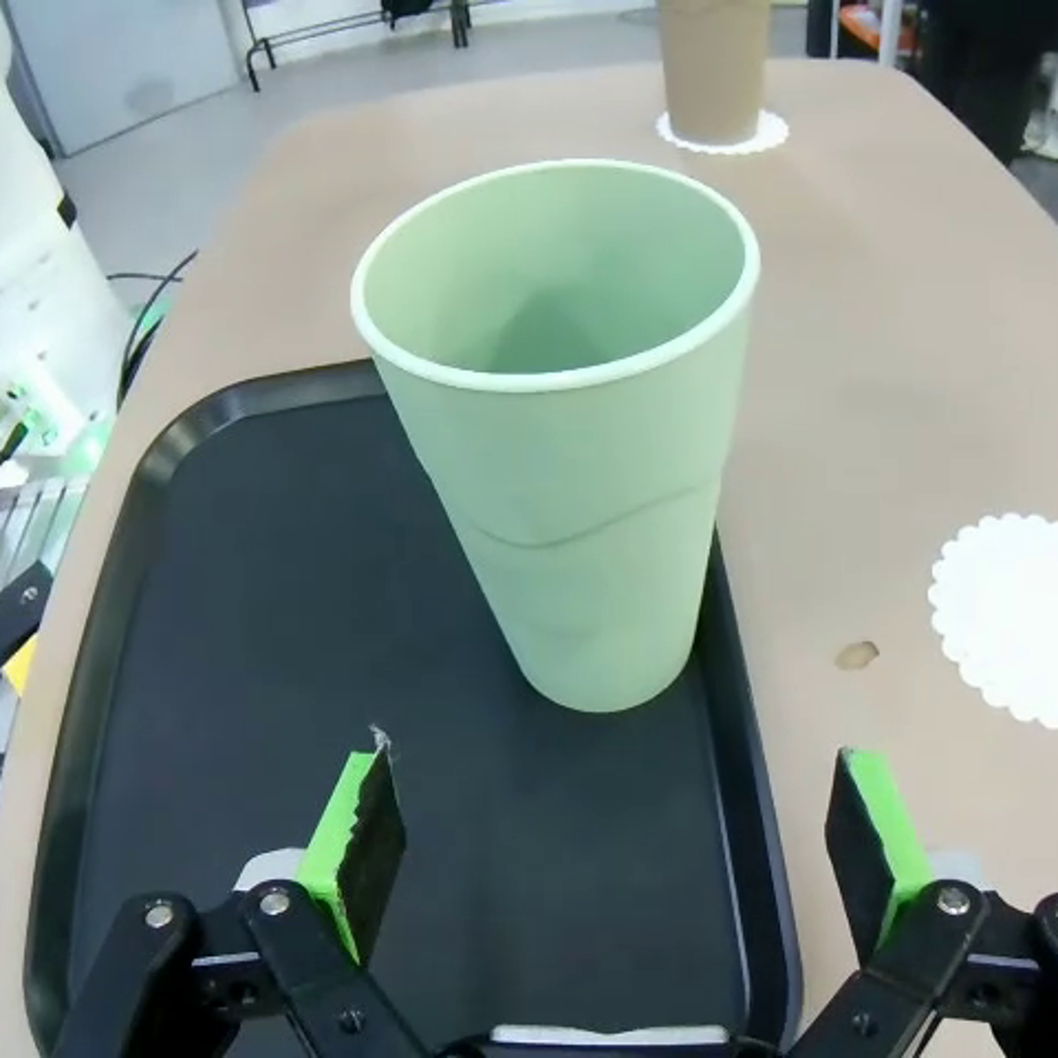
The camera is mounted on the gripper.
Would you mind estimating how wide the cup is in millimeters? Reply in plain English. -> The span of the cup from edge to edge is 74 mm.
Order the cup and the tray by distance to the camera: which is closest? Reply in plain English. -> Comparing how far the cup and the tray are from the camera, the nearer is the cup.
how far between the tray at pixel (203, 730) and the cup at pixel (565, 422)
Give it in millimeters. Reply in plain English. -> A straight line from the tray to the cup would be 216 mm long.
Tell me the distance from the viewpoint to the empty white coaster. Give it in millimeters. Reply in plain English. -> The distance from the camera to the empty white coaster comes out to 279 mm.
